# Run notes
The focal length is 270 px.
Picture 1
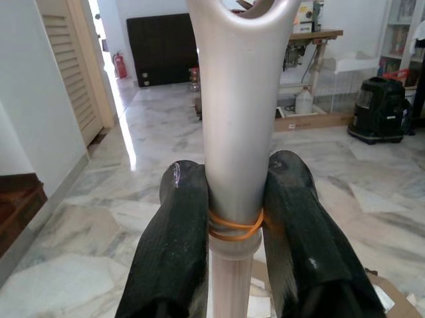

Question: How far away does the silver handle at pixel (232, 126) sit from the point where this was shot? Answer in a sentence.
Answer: From the lens, the silver handle at pixel (232, 126) is about 2.9 inches away.

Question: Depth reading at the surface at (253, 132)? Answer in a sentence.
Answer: Relative to the camera, the surface at (253, 132) sits at a depth of 3.0 inches.

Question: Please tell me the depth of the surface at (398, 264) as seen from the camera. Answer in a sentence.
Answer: Seen from the camera, the surface at (398, 264) lies at a depth of 38.9 inches.

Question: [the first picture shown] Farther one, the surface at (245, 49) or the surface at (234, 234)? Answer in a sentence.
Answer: Checking the surface at (245, 49) against the surface at (234, 234), the farther from the camera turns out to be the surface at (234, 234).

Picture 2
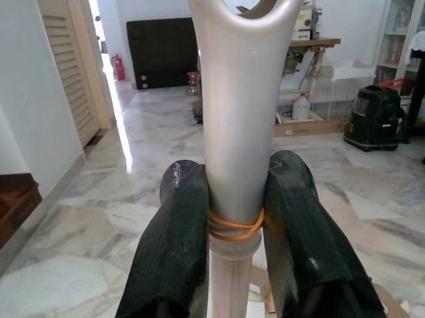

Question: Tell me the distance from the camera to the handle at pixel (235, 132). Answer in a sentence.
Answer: The distance from the camera to the handle at pixel (235, 132) comes out to 2.9 inches.

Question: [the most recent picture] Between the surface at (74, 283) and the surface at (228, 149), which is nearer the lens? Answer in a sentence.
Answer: Of the surface at (228, 149) and the surface at (74, 283), the one in front from the camera's view is the surface at (228, 149).

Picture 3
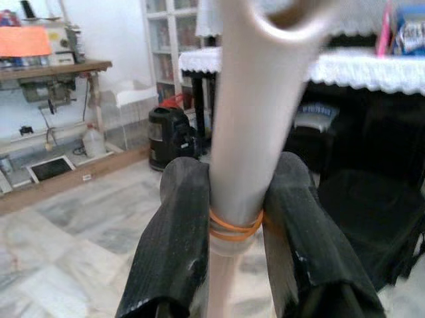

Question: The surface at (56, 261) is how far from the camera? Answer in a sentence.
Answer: Seen from the camera, the surface at (56, 261) lies at a depth of 45.6 inches.

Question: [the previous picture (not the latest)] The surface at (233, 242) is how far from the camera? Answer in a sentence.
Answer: Looking through the camera, the surface at (233, 242) is about 3.7 inches away.

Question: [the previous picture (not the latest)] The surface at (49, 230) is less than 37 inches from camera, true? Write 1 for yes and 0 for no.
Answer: 0

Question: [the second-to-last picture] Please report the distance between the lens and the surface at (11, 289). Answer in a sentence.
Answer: The surface at (11, 289) lies at roughly 39.8 inches from the camera.

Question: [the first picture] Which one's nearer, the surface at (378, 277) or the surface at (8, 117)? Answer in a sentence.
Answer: Between the surface at (378, 277) and the surface at (8, 117), the one closer to the camera is the surface at (378, 277).

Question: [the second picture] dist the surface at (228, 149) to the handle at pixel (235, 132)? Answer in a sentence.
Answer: The 3D distance between the surface at (228, 149) and the handle at pixel (235, 132) comes to 0.2 inches.

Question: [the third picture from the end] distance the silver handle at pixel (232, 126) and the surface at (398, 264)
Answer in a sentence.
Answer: The 3D distance between the silver handle at pixel (232, 126) and the surface at (398, 264) comes to 47.3 inches.

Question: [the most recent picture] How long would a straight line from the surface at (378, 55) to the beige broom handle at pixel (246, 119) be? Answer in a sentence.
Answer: The distance separating the surface at (378, 55) and the beige broom handle at pixel (246, 119) is roughly 53.4 inches.

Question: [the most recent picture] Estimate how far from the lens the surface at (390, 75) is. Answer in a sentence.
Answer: The distance from the camera to the surface at (390, 75) comes out to 43.1 inches.

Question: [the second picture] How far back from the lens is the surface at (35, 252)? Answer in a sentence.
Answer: The surface at (35, 252) lies at roughly 46.1 inches from the camera.

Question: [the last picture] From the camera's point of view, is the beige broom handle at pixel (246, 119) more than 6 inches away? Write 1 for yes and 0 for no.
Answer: 0

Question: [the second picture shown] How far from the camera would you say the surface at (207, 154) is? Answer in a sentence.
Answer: The depth at the surface at (207, 154) is 3.4 inches.

